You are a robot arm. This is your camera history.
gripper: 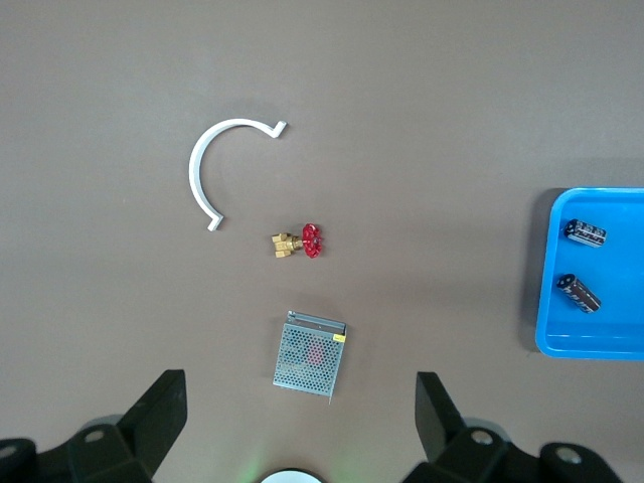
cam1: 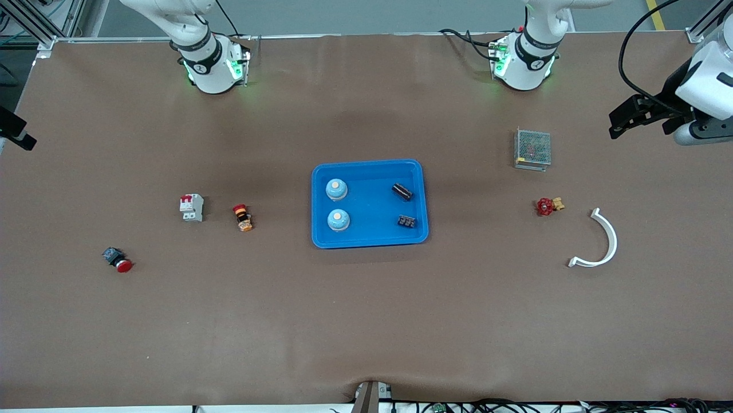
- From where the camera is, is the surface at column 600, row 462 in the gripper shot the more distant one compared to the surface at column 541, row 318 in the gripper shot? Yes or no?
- no
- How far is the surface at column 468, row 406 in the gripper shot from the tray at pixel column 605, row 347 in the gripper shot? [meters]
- 0.233 m
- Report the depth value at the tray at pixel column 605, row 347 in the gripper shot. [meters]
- 0.607 m
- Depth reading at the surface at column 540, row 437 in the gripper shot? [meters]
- 0.667 m
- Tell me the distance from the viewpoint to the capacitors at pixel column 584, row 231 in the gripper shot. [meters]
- 0.562 m
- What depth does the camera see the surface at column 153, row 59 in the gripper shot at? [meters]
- 0.583 m
